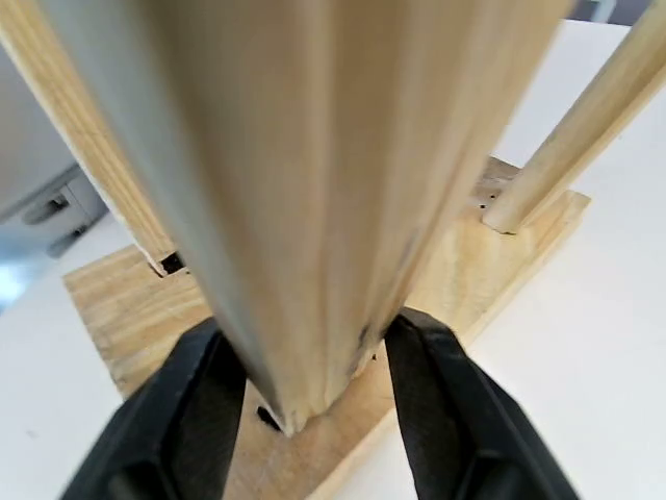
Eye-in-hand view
Is pixel [415, 69] nearer to the camera than pixel [475, 296], or the other way round? Answer in a sentence.
Answer:
Measured from the camera, the closer of pixel [475, 296] and pixel [415, 69] is pixel [415, 69].
Depth-wise, which is further back, pixel [324, 400] or pixel [151, 315]? Answer in a sentence.
Answer:
From the camera's viewpoint, the farther of pixel [324, 400] and pixel [151, 315] is pixel [151, 315].
Depth reading at pixel [339, 401], in centimeters? Answer in a sentence.
Answer:
From where the picture was taken, pixel [339, 401] is about 10.8 cm away.
Estimate the distance from the camera to pixel [488, 297]. Answer in centimeters. Answer in a sentence.
Answer:
Looking through the camera, pixel [488, 297] is about 14.3 cm away.
Depth estimate for pixel [97, 288], please. Answer in centimeters. Answer in a sentence.
Answer:
In camera coordinates, pixel [97, 288] has a depth of 15.8 cm.
how far is pixel [97, 288] from pixel [488, 297] in real life
Answer in centimeters. Answer in a sentence.
Answer:
The actual distance between pixel [488, 297] and pixel [97, 288] is close to 18.8 cm.
